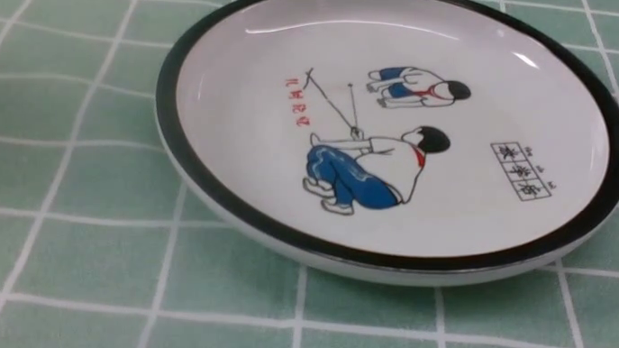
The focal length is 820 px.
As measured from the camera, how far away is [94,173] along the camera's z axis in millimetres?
326

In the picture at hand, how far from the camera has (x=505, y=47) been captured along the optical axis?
39.2cm

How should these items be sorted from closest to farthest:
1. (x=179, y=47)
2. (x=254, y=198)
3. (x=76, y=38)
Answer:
(x=254, y=198) < (x=179, y=47) < (x=76, y=38)

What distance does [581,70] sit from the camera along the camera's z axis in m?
0.37

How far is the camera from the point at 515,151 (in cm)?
34.9

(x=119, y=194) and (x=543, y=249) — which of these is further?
(x=119, y=194)

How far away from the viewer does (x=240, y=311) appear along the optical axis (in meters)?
0.28

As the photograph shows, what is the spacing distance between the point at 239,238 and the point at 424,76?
134mm

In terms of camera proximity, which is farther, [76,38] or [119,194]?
[76,38]

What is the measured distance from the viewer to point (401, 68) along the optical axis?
1.276 ft

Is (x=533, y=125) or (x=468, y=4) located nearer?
(x=533, y=125)

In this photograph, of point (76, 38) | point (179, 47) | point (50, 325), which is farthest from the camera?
point (76, 38)

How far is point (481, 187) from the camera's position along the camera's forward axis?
331 millimetres

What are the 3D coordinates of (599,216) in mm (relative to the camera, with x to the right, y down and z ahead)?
(108, 16, 298)

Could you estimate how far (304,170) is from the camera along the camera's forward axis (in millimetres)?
329

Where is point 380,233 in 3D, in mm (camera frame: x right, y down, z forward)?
(27, 22, 306)

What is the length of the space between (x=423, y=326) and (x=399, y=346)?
0.51 inches

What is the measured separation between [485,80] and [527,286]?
0.400 feet

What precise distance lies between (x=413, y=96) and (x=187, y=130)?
0.11m

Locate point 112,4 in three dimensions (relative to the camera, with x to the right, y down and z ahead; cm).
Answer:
(-9.8, -8.4, 42.0)

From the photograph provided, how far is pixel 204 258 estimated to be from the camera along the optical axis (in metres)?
0.30

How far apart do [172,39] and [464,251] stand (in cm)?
18.6
